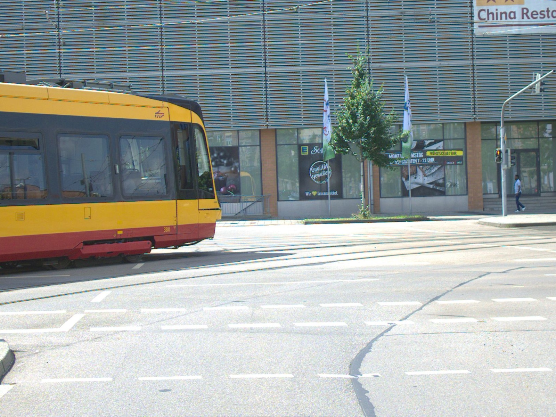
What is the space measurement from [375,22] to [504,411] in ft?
180

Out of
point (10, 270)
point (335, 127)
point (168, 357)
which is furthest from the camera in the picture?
point (335, 127)

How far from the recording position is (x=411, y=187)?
62354mm

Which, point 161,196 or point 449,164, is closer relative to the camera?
point 161,196

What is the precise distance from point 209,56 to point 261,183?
7.13 m

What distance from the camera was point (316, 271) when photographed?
769 inches

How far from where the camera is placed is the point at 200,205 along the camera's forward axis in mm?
24326

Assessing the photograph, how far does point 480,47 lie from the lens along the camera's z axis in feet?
202

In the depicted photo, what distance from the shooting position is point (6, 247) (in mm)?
19816

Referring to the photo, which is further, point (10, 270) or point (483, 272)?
point (10, 270)

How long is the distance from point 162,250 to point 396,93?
39965 mm

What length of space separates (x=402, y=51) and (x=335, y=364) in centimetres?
5280

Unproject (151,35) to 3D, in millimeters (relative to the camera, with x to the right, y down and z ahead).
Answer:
(-6621, -8987, 62163)

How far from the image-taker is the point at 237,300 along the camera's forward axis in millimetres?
15006

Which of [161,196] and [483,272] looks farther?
[161,196]

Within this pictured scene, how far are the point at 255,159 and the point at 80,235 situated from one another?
136 feet

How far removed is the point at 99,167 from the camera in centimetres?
2552

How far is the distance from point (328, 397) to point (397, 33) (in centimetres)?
5451

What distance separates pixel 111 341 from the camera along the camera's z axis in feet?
37.4

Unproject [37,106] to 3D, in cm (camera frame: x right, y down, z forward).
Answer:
(-418, -177, 2059)

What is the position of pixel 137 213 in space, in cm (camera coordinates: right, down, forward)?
(-268, 9, 2265)

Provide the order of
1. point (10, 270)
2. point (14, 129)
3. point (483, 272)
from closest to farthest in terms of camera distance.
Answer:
point (483, 272) → point (14, 129) → point (10, 270)

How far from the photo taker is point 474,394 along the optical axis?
848cm
